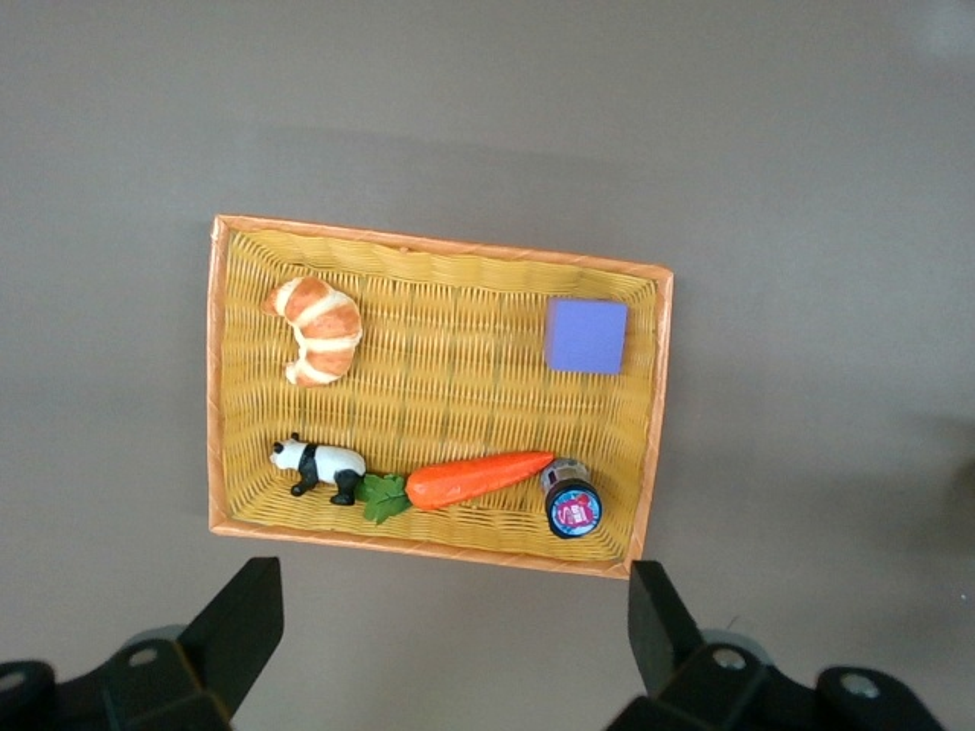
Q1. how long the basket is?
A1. roughly 39.9 cm

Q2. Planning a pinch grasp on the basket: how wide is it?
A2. roughly 27.9 cm

